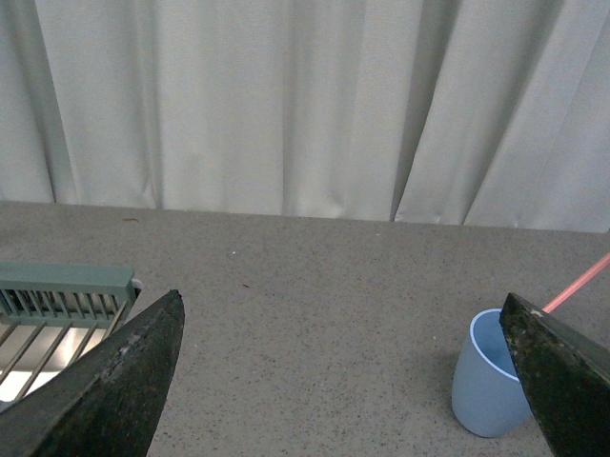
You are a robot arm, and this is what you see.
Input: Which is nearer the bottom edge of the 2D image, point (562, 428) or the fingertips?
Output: Point (562, 428).
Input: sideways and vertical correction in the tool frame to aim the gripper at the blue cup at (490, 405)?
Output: Right by 0.149 meters, down by 0.216 meters.
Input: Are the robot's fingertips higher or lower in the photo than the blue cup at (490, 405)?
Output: Higher.
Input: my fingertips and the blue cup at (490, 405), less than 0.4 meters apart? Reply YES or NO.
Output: YES.
